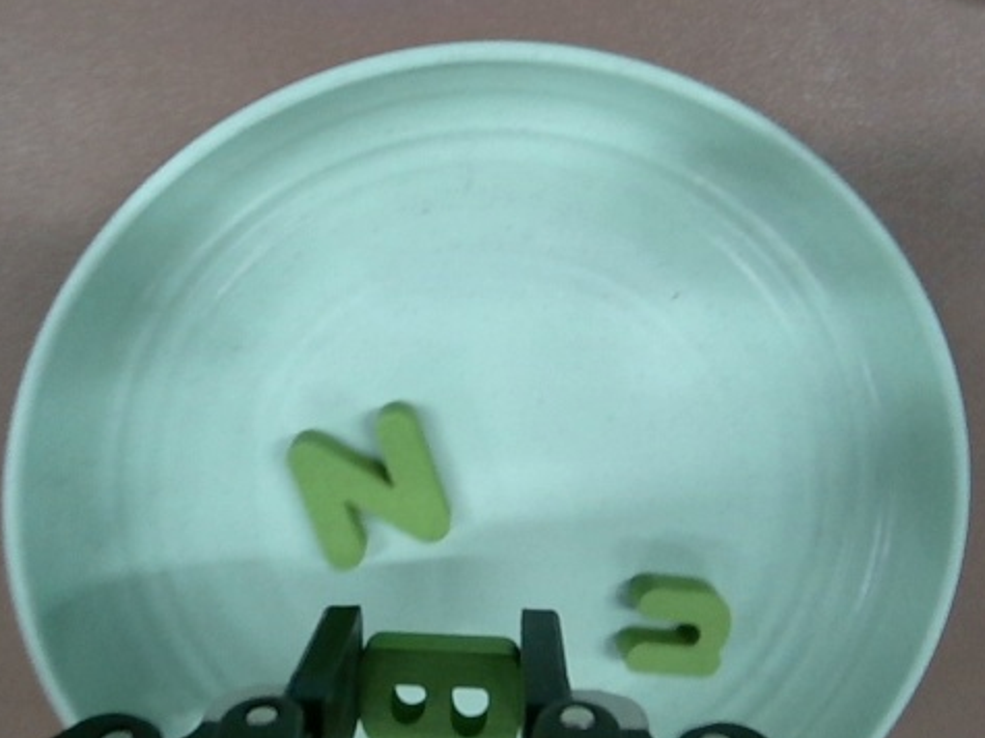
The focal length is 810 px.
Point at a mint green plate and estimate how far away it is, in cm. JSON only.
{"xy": [664, 353], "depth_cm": 18.1}
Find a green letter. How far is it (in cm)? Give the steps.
Pixel: (343, 484)
Endpoints: (306, 506), (435, 465)
Apparent span = √((435 - 306)² + (506 - 465)²) = 135 px
Real span ≈ 3.0 cm
Distance = focal length × real span / apparent span = 810 × 3.0 / 135 = 18.0 cm
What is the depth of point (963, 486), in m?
0.166
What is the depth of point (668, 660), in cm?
19.2
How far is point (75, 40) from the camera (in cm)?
16.4
